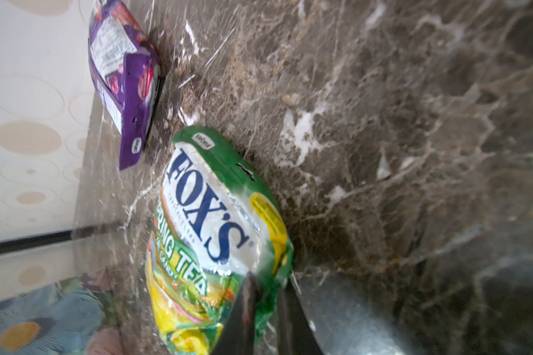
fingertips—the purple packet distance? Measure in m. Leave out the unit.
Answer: 0.197
